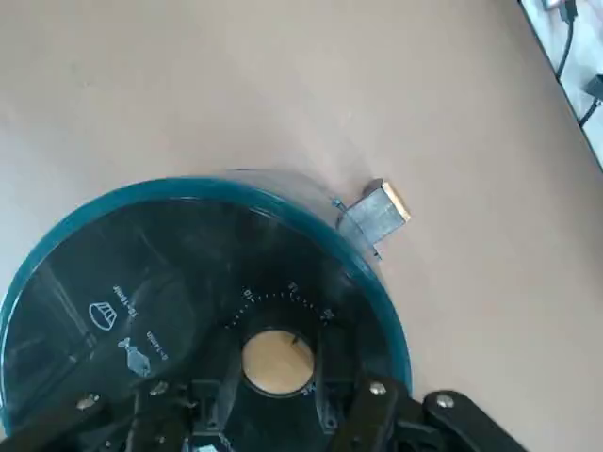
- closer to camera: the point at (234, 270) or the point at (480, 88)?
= point at (234, 270)
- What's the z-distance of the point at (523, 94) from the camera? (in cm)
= 39.6
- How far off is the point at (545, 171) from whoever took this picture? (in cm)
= 40.3
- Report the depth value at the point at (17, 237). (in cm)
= 45.0
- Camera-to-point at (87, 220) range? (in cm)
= 16.8
